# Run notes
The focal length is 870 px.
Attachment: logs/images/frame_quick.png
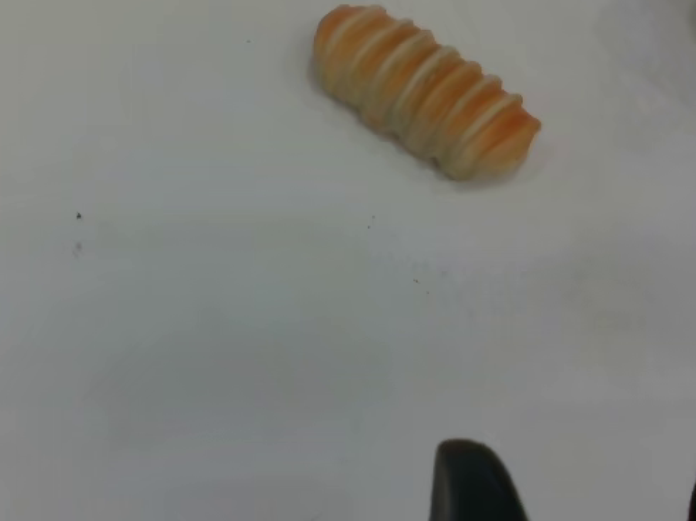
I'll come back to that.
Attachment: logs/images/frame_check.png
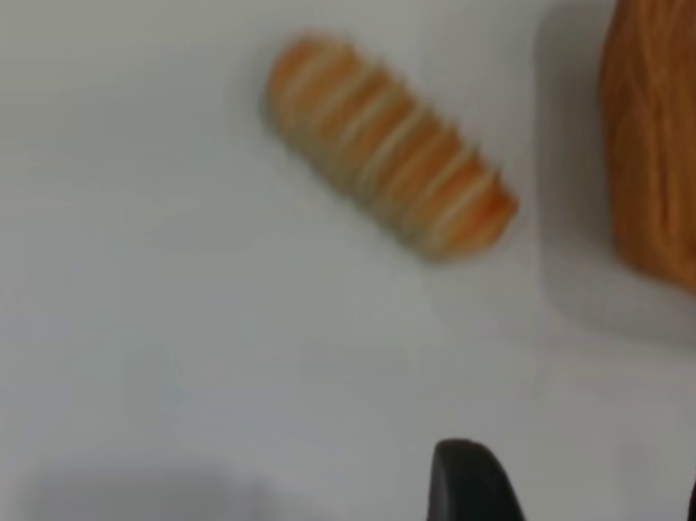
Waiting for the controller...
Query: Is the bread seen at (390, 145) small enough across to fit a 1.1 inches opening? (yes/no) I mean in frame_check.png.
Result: No.
